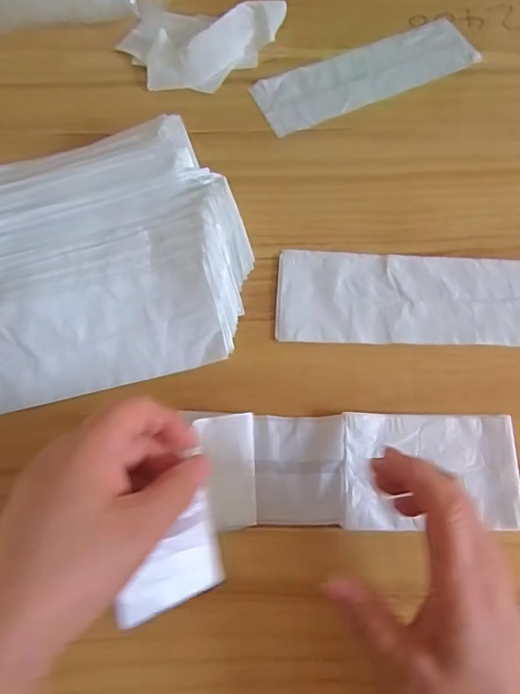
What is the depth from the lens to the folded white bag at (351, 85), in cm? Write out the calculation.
Edge pixels: (261, 112), (467, 42)
True span across the line of sight ≈ 22.7 cm
Span in pixels = √((467 - 261)² + (112 - 42)²) = 218 px
Focal length ≈ 530 px
Distance from the camera = focal length · true span / span in pixels = 530 · 22.7 / 218 = 55.2 cm
